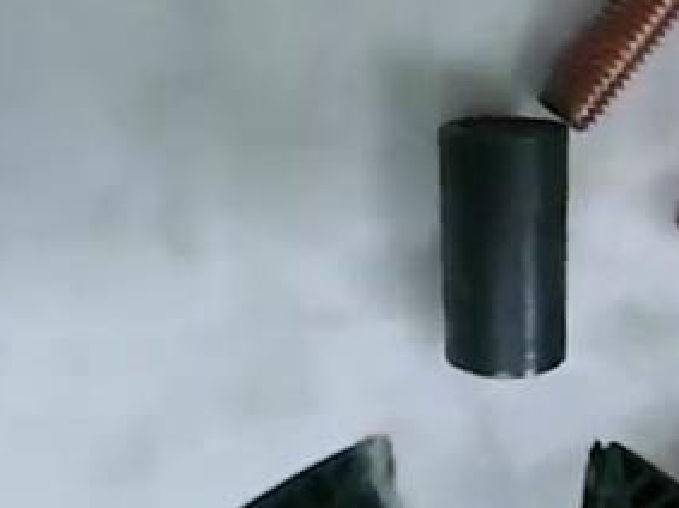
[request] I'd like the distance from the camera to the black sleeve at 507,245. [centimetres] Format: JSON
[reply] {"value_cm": 15.0}
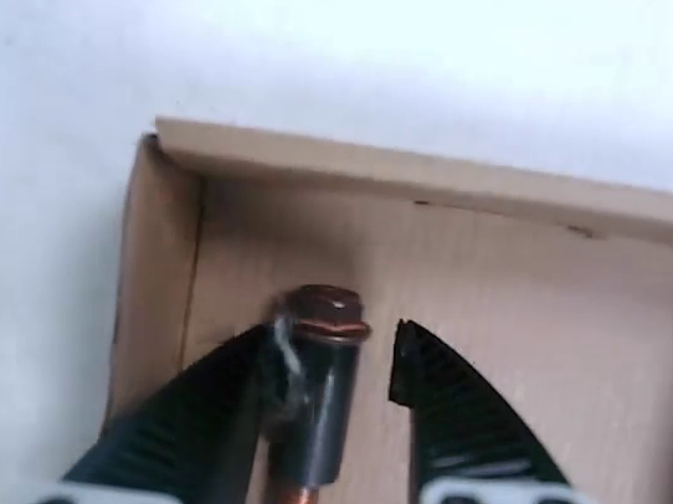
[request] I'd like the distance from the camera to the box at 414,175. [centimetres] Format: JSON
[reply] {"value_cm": 8.6}
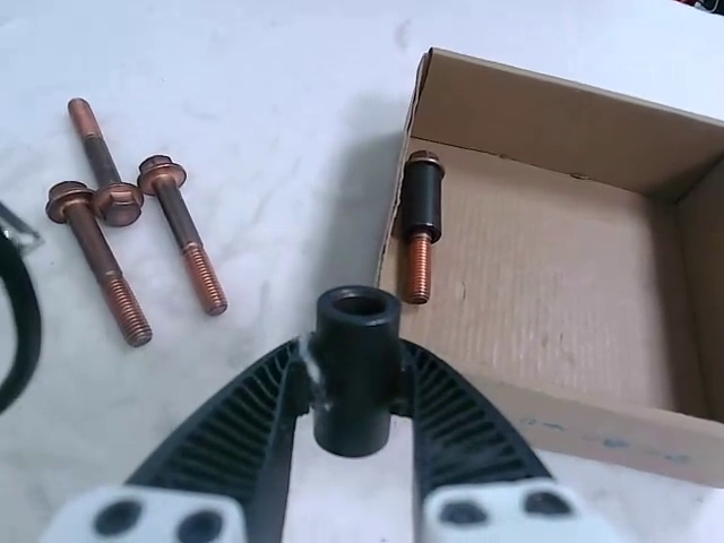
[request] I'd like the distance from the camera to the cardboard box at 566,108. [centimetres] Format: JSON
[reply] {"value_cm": 23.8}
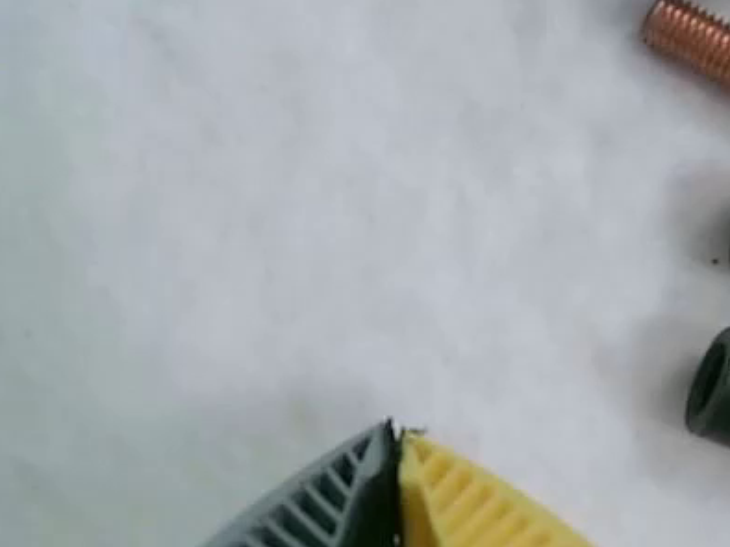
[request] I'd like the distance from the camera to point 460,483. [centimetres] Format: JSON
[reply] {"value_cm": 11.0}
